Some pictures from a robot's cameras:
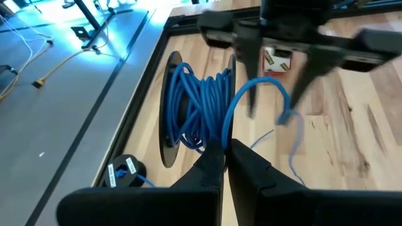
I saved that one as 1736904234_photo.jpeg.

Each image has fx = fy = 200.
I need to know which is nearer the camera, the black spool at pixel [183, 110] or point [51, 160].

the black spool at pixel [183, 110]

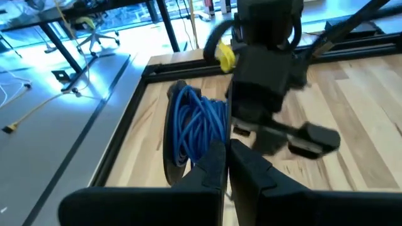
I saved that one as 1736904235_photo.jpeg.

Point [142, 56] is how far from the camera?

2.775 meters

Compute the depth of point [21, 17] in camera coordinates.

1.998 meters

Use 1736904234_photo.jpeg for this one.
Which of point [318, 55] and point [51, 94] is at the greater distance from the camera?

point [51, 94]

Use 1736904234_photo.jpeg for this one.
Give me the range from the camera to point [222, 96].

0.126 meters

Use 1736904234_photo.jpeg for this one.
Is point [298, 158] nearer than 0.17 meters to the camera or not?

no

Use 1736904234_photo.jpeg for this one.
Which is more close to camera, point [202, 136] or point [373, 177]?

point [202, 136]

